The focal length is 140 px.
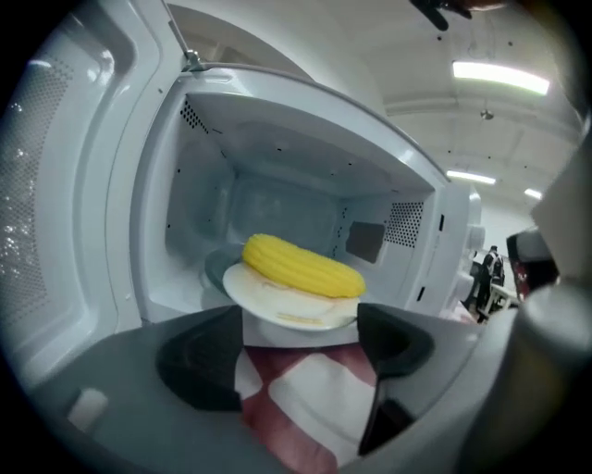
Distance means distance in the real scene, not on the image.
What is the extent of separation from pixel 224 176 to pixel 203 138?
136 mm

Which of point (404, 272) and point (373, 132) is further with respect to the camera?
point (404, 272)

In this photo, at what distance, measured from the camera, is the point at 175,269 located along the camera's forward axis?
0.356ft

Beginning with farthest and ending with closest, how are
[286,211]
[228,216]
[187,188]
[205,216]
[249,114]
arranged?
[286,211] > [228,216] > [205,216] > [187,188] > [249,114]

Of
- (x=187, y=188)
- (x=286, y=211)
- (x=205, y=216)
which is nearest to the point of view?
(x=187, y=188)

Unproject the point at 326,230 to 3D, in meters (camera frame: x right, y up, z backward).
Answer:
(0.082, 0.018, -0.391)

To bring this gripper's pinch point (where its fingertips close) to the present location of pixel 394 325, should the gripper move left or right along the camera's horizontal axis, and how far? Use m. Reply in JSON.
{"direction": "right", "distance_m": 0.036}

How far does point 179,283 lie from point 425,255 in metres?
0.277

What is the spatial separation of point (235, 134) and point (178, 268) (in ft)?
0.544

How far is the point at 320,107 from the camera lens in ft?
0.295

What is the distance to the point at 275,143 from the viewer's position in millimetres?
160

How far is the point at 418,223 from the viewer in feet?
0.501

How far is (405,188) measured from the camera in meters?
0.170

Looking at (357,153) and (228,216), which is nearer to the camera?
(357,153)

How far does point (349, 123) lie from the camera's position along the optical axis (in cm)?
9.7

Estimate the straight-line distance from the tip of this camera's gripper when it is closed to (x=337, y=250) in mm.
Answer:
267

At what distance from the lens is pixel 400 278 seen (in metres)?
0.165

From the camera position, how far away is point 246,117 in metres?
0.104

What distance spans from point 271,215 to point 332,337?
0.298 m

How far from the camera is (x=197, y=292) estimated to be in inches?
4.43

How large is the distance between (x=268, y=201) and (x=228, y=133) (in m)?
0.211

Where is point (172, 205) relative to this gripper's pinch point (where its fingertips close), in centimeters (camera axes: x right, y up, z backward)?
(-12.6, 8.2, 0.7)

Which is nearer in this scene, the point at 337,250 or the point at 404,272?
the point at 404,272

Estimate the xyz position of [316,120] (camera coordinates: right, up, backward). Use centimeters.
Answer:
(1.6, 9.8, -9.8)

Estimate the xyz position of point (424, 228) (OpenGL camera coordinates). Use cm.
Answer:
(16.2, 1.1, -14.3)

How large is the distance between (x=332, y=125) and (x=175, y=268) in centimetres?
19.7

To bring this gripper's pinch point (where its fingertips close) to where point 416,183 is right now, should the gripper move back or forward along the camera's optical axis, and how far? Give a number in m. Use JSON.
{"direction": "forward", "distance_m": 0.032}
